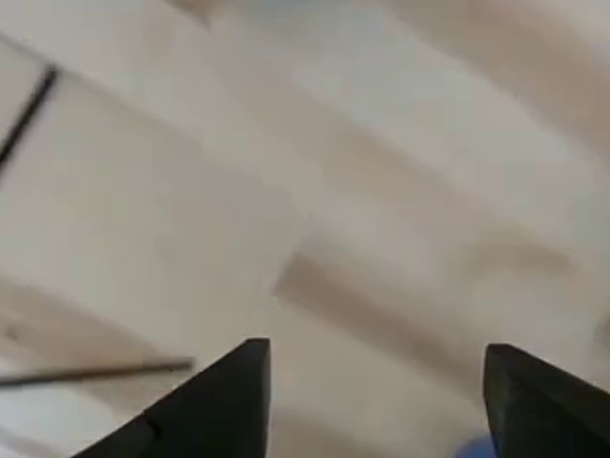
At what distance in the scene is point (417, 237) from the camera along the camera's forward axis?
28.3 centimetres

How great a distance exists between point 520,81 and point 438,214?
0.068 m

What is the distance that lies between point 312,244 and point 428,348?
8.1cm

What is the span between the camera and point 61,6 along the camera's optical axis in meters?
0.245

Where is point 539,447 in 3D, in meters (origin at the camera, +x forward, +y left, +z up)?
(0.082, -0.033, -0.031)

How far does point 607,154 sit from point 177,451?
0.271m

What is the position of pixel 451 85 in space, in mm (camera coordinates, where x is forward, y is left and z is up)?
(265, -64, 62)

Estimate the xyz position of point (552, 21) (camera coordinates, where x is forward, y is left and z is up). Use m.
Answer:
(0.260, -0.106, 0.089)

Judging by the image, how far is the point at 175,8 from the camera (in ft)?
0.813

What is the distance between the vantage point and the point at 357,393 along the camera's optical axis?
304mm

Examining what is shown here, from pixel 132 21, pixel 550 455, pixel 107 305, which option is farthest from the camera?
pixel 107 305

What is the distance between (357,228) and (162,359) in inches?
4.42

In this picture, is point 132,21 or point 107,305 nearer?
point 132,21

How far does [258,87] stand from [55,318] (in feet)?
0.459

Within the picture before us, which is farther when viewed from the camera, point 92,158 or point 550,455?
point 92,158

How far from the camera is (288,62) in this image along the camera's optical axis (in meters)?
0.257

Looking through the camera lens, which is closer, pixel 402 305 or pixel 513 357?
pixel 513 357

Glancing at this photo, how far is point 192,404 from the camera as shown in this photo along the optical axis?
0.077 m

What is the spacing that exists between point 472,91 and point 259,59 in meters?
0.093

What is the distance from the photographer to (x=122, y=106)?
25.7 centimetres

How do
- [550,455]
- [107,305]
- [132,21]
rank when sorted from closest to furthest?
[550,455] < [132,21] < [107,305]

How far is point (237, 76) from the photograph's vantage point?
25.7cm

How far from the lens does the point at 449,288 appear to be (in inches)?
11.48
